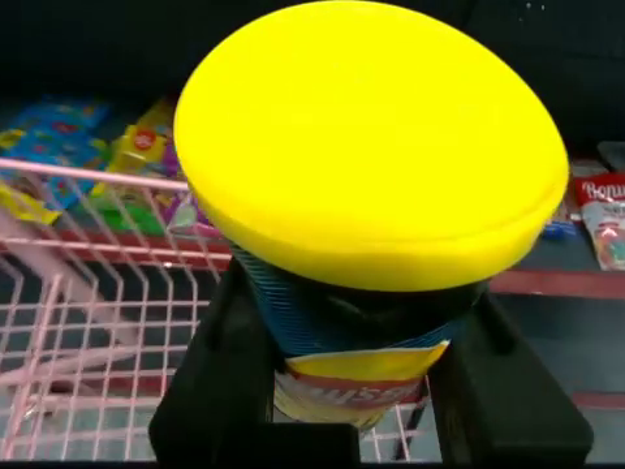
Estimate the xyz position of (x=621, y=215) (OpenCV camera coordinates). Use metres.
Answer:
(0.474, -0.029, 0.638)

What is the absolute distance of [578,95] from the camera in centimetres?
71.3

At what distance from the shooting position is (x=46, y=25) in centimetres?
58.7

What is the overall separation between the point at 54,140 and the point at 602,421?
126.3cm

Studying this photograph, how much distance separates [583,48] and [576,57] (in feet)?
0.05

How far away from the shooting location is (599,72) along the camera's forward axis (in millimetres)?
683

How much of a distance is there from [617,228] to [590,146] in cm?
22.5

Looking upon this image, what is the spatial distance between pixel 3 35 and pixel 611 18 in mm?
870

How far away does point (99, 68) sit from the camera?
2.110 ft

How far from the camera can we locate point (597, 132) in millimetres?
778

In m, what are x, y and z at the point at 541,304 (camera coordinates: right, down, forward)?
(0.578, 0.176, 1.051)

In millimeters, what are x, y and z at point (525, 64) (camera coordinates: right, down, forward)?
(336, -266, 661)

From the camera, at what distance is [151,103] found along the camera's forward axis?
27.23 inches

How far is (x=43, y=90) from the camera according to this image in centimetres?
66.9

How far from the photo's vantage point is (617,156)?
723 millimetres

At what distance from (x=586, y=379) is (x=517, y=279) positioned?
0.56 m

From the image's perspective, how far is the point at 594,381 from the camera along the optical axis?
0.95 meters

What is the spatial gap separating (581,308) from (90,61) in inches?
46.86
